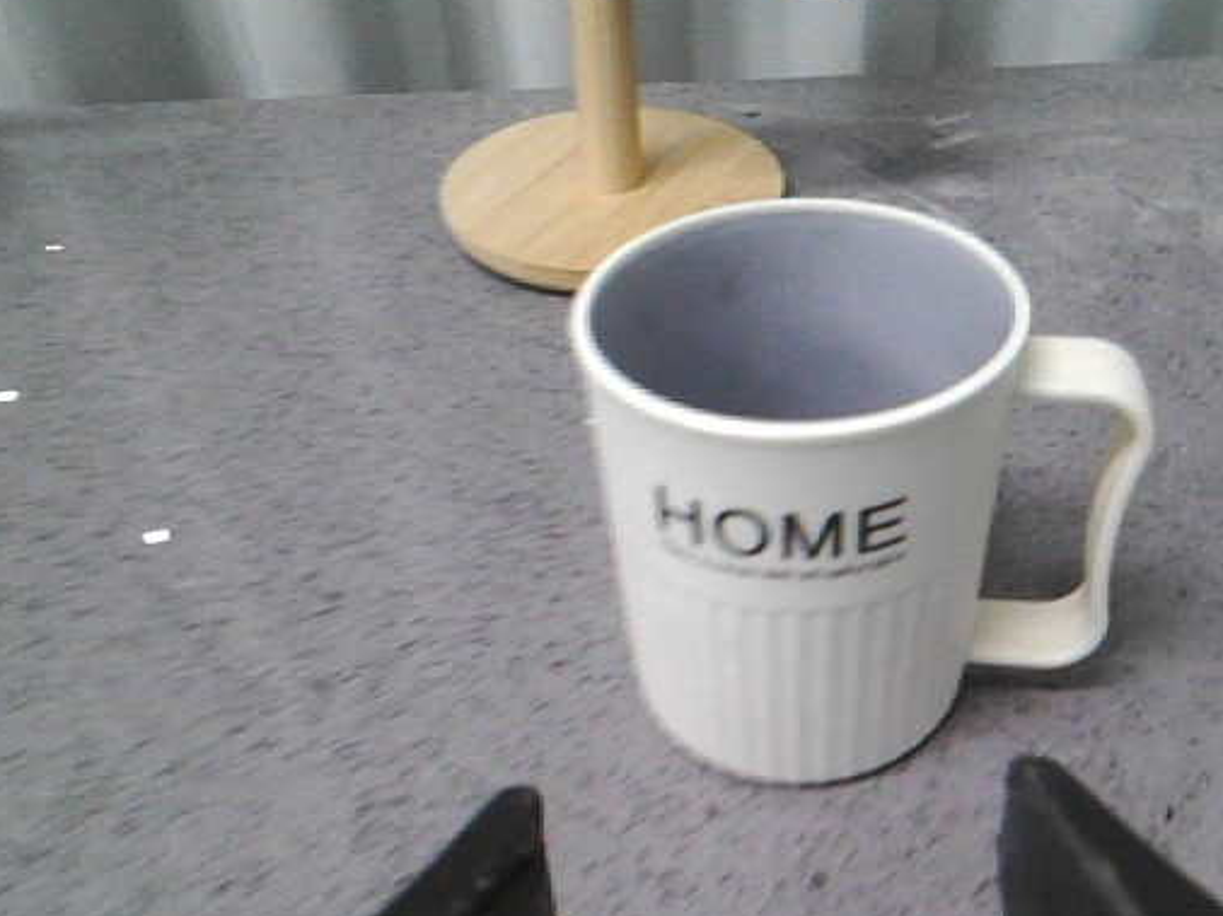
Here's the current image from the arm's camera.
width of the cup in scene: 3.8 in.
